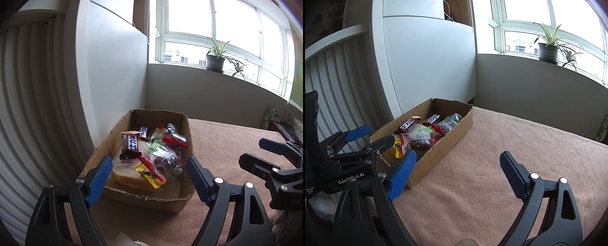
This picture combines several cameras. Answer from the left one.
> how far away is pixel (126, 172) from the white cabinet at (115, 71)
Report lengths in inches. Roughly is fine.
~12 inches
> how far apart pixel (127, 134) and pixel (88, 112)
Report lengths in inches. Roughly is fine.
~4 inches
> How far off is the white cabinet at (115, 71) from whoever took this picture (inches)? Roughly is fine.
~14 inches
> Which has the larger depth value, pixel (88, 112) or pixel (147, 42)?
pixel (147, 42)
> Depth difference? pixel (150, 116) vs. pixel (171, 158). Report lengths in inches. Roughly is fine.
~6 inches
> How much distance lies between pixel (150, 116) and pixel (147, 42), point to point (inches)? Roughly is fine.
~24 inches
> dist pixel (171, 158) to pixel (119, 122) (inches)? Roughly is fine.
~6 inches
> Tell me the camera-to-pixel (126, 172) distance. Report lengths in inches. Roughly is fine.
~7 inches
